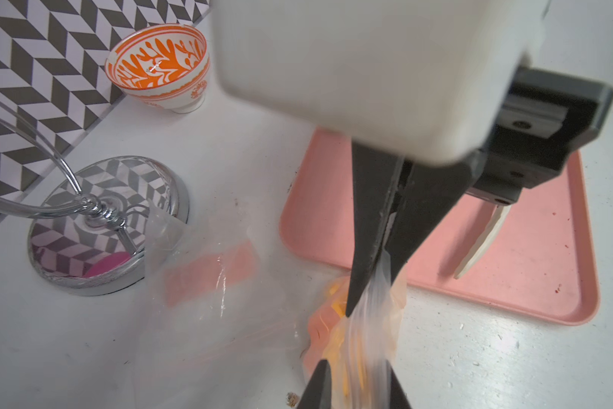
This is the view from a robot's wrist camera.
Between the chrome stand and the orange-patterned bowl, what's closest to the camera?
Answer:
The chrome stand
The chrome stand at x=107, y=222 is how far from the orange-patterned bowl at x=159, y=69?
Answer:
0.213 m
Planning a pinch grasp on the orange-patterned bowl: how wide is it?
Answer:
0.121 m
